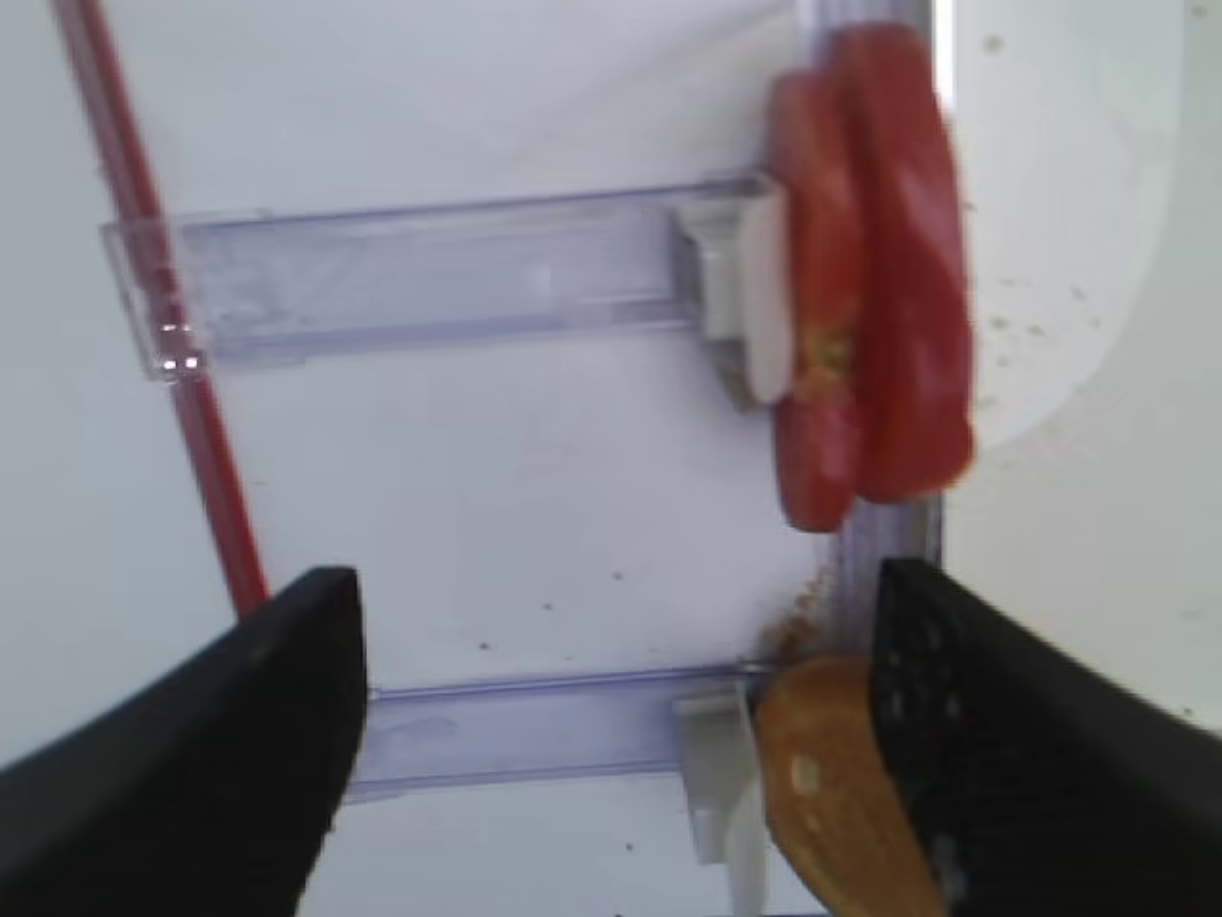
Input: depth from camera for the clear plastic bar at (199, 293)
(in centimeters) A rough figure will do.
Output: 23
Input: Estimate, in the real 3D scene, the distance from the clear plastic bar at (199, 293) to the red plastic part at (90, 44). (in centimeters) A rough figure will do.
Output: 6
